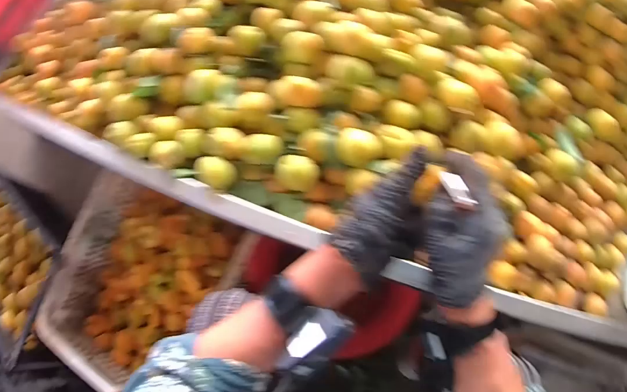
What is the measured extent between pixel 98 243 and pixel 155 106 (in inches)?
14.43

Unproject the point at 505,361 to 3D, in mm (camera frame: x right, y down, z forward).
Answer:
(191, 168, 294)

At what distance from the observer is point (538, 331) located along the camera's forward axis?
508 mm

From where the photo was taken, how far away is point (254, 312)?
0.32 metres

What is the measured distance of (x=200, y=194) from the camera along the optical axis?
444 millimetres

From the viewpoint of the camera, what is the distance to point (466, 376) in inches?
11.96

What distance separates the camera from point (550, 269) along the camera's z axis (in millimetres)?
405

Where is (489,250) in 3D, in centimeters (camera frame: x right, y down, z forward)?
(15.4, 4.9, 28.6)

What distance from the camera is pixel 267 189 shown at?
0.46 meters

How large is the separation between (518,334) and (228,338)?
50.4cm

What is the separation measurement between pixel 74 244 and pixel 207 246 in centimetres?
29.0

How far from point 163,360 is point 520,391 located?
0.36m

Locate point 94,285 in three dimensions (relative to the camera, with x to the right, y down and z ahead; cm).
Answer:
(-52.0, 22.0, 72.1)

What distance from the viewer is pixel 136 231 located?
0.69 meters

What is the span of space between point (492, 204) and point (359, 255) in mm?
126

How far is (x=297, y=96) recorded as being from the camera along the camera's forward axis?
443 millimetres

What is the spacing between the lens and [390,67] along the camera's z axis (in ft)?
1.51
